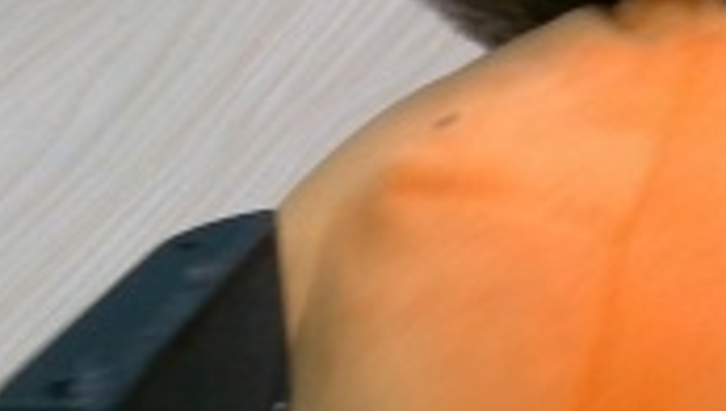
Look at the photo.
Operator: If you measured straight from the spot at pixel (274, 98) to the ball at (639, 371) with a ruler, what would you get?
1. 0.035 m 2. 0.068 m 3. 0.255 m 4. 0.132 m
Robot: 3
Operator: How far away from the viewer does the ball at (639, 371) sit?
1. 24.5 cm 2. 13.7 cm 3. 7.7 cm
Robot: 3
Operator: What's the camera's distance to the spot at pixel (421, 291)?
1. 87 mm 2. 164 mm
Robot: 1
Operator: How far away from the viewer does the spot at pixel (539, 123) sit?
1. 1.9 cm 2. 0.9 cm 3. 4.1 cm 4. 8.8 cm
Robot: 4
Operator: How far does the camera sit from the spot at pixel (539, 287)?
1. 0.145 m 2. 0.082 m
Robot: 2
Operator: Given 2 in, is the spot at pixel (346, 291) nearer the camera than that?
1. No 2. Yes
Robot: 1
